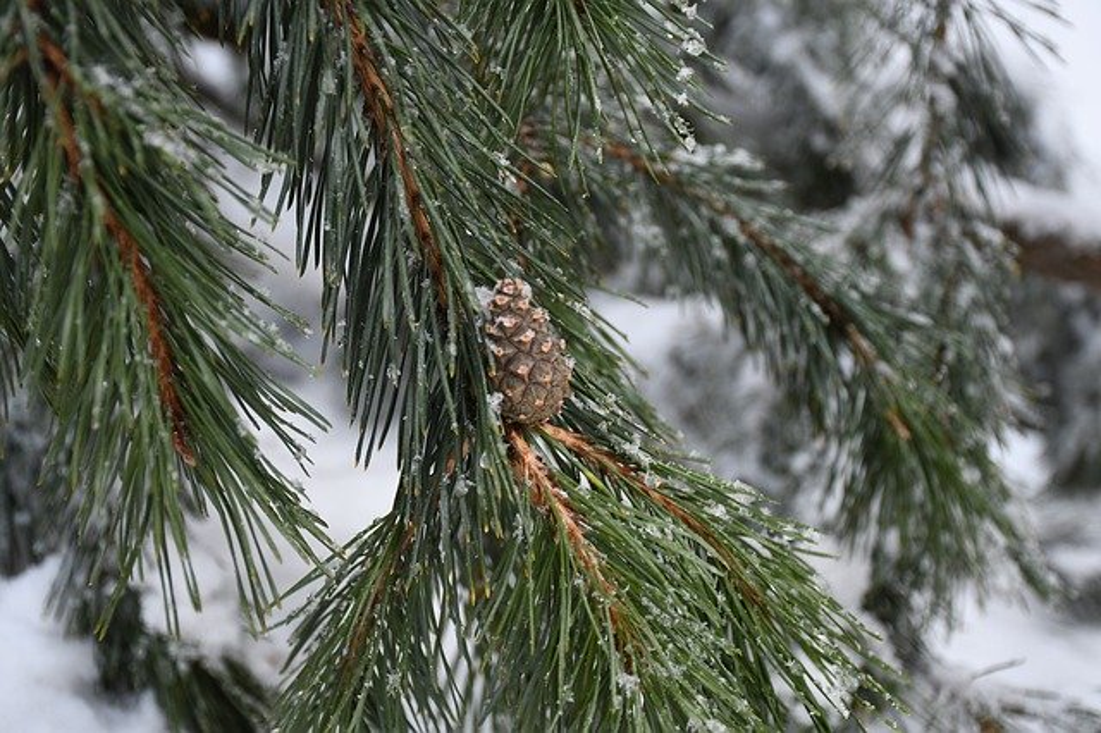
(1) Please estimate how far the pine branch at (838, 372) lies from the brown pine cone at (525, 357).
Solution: About 325 mm
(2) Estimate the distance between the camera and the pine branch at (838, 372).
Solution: About 793 mm
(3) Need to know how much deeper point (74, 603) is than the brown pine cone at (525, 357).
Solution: About 275 mm
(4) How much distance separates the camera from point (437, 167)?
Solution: About 518 mm
